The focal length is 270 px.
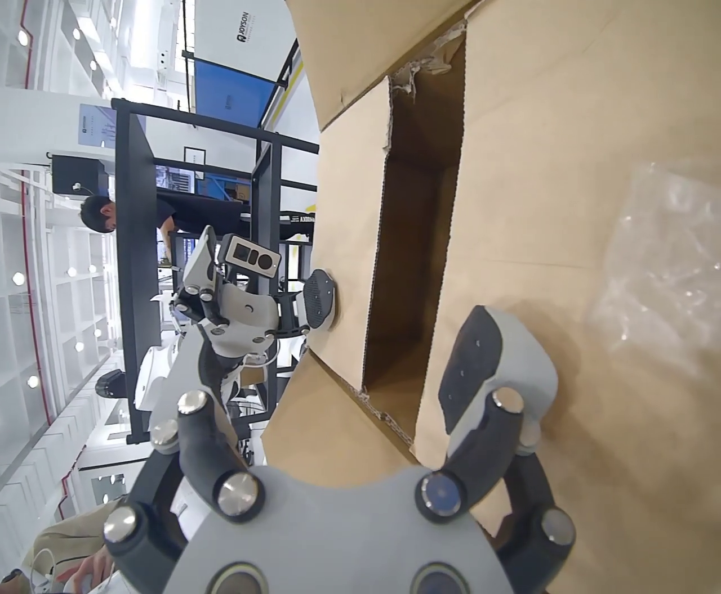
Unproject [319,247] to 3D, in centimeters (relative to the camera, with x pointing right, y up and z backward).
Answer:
(-3.7, 5.2, -28.2)

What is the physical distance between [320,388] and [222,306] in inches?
4.58

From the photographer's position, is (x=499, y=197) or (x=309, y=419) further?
(x=309, y=419)

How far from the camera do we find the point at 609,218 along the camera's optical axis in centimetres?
7.9

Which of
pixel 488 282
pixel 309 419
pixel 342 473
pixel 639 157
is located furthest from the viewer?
pixel 309 419

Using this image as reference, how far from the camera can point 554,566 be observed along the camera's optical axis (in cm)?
5.6

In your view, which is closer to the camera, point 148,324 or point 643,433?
point 643,433

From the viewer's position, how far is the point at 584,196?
3.32 inches

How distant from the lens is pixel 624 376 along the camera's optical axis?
7.8 cm

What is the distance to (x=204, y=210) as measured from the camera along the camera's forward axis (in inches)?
52.35

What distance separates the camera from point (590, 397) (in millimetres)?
86

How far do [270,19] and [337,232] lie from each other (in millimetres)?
2910

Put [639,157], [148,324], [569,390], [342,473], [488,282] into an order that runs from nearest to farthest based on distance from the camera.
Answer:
[639,157] < [569,390] < [488,282] < [342,473] < [148,324]

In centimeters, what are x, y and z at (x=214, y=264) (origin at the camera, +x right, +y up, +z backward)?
(-10.8, 2.6, -20.9)

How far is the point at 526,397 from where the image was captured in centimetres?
7.7

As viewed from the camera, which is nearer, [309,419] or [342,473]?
[342,473]

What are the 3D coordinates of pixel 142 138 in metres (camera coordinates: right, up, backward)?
(-0.534, 0.407, -0.648)

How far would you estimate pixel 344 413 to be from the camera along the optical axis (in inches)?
8.73

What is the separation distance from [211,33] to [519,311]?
329.7cm

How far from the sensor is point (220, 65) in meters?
2.446

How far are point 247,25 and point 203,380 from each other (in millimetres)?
3143

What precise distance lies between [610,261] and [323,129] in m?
0.263

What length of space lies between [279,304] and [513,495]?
0.234 m
